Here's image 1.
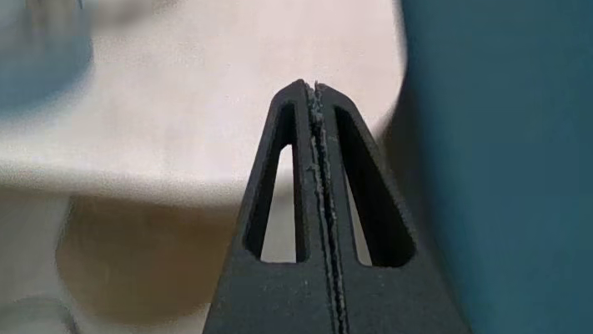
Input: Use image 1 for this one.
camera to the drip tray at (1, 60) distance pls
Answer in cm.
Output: 29.7 centimeters.
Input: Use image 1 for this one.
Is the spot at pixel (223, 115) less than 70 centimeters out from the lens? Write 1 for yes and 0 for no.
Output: 1
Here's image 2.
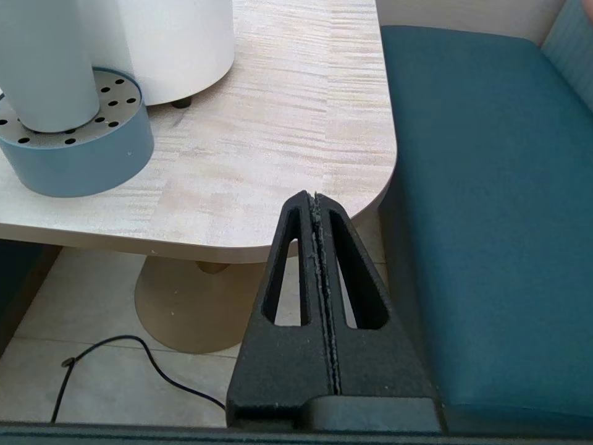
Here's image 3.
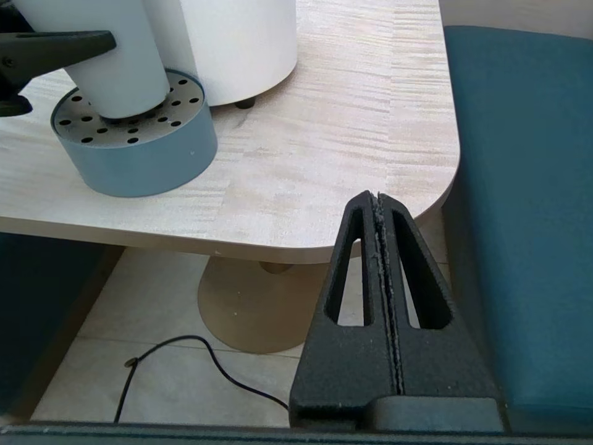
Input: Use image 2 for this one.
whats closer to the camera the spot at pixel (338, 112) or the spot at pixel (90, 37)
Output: The spot at pixel (90, 37).
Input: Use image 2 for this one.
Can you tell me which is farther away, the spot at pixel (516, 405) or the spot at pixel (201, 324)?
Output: The spot at pixel (201, 324).
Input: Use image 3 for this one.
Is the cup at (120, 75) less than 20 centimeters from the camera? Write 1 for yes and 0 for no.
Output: 0
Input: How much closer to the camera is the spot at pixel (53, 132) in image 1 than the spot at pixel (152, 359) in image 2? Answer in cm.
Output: 62.1 centimeters.
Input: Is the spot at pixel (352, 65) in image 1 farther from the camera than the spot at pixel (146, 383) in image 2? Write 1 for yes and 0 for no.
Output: 0
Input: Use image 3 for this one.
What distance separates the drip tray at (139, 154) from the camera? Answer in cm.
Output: 31.2 centimeters.
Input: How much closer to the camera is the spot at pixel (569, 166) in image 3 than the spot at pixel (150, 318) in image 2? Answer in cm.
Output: 21.7 centimeters.
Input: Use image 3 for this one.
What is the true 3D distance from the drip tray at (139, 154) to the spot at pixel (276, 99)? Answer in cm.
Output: 17.4 centimeters.
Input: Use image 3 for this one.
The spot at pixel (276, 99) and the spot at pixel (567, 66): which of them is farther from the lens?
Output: The spot at pixel (567, 66).
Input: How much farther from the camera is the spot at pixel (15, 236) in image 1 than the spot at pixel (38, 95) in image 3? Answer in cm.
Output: 60.9 centimeters.
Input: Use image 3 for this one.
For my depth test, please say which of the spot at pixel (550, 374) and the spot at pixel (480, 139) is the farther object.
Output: The spot at pixel (480, 139).
